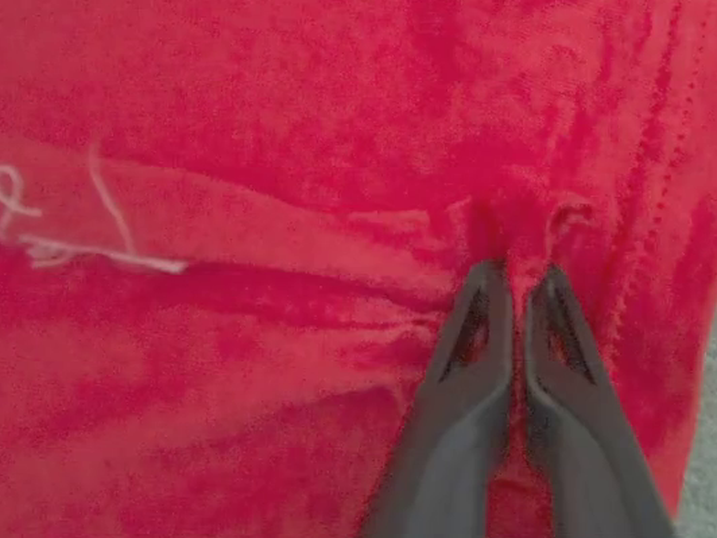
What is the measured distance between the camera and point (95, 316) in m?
0.113

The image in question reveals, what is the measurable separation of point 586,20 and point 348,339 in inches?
2.48

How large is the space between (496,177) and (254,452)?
0.054 m

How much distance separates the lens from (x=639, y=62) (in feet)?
0.323

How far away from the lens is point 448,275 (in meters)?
0.101

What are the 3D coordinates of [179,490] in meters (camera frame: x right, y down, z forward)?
(-0.025, 0.032, 0.106)

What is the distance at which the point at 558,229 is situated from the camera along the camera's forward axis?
0.319ft

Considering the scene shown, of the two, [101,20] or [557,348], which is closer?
[557,348]

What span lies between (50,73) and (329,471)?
0.079 m

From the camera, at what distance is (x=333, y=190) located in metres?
0.107

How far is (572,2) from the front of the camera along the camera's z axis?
0.334 feet

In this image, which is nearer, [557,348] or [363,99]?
[557,348]

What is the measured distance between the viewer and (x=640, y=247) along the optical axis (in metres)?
0.094

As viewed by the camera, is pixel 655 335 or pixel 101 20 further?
pixel 101 20

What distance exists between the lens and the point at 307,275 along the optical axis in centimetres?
10.6

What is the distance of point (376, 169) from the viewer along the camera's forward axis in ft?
0.349

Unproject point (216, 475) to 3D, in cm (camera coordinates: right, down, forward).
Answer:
(-2.0, 3.0, 10.5)

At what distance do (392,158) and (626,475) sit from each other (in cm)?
6.0

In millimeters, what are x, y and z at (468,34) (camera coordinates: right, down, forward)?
(18, -38, 105)

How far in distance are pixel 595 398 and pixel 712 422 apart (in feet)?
0.096
